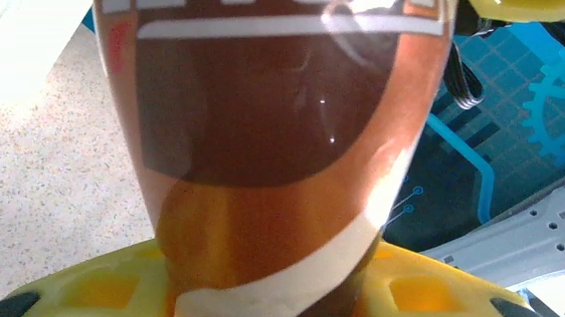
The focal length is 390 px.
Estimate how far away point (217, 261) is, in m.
0.06
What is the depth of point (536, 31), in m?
0.51
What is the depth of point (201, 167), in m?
0.05
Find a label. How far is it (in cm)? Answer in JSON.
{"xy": [276, 121], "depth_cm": 4.9}
